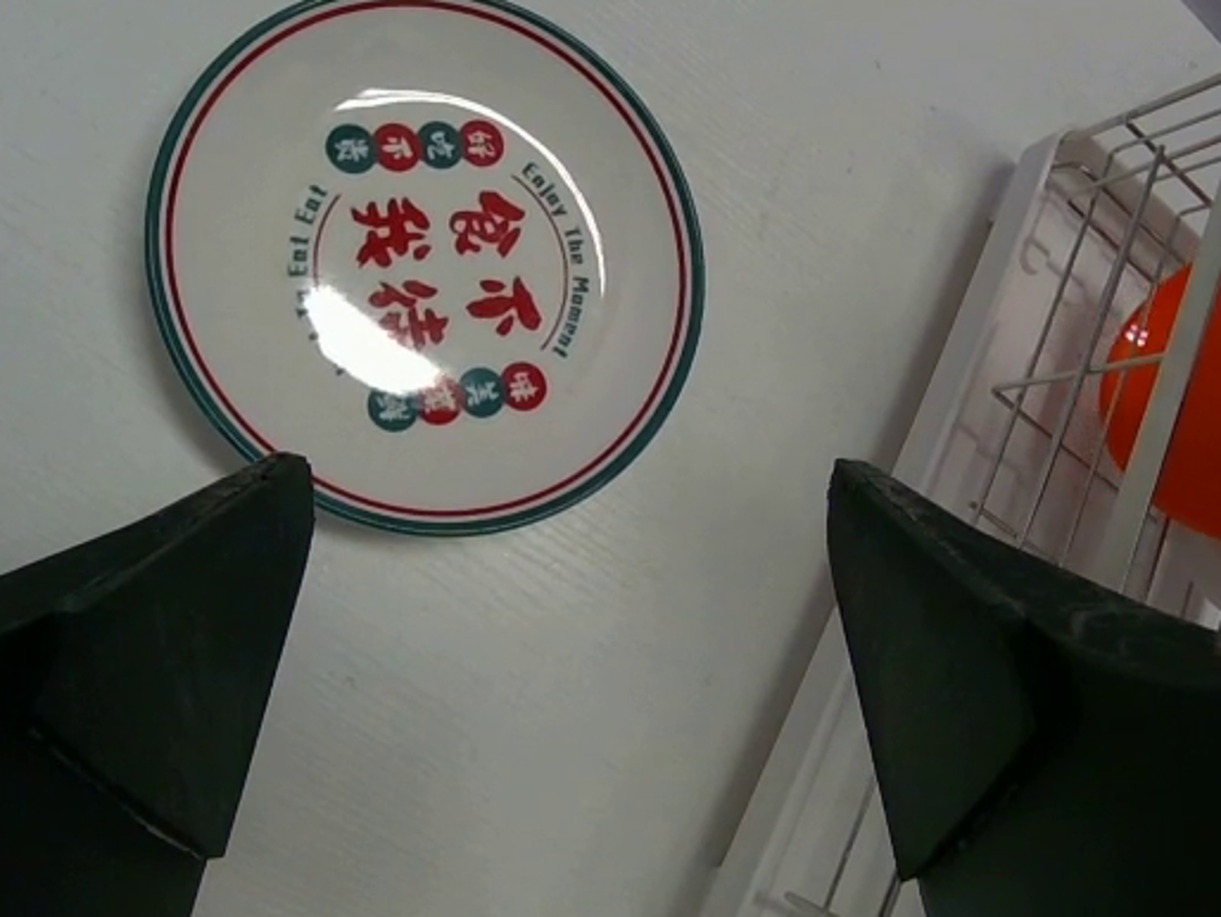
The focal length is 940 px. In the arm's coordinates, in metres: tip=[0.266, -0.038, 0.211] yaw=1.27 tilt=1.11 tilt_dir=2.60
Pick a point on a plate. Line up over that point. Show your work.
Plate: pixel (428, 262)
Going straight down, the gripper lands at: (351, 507)
Error right in the image ≈ 0.024 m
Error up in the image ≈ 0.090 m
Image right, in the arm's axes = (cos(yaw), sin(yaw)) = (cos(1.27), sin(1.27)) = (0.296, 0.955)
Image up, in the arm's axes = (-sin(yaw), cos(yaw)) = (-0.955, 0.296)
Move = error right × image right + error up × image up = 0.024 × (0.296, 0.955) + 0.090 × (-0.955, 0.296) = (-0.079, 0.050) m
New position = tip + move = (0.266, -0.038) + (-0.079, 0.050) = (0.187, 0.012) m
Distance to move = √((-0.079)² + 0.050²) = 0.093 m
Already lined up (within 0.02 m)? 0.093 ≥ 0.02, so no
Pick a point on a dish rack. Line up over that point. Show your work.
Dish rack: pixel (991, 393)
Going straight down, the gripper lands at: (351, 507)
Error right in the image ≈ 0.294 m
Error up in the image ≈ 0.059 m
Image right, in the arm's axes = (cos(yaw), sin(yaw)) = (cos(1.27), sin(1.27)) = (0.296, 0.955)
Image up, in the arm's axes = (-sin(yaw), cos(yaw)) = (-0.955, 0.296)
Move = error right × image right + error up × image up = 0.294 × (0.296, 0.955) + 0.059 × (-0.955, 0.296) = (0.031, 0.298) m
New position = tip + move = (0.266, -0.038) + (0.031, 0.298) = (0.297, 0.260) m
Distance to move = √(0.031² + 0.298²) = 0.300 m
Already lined up (within 0.02 m)? 0.300 ≥ 0.02, so no
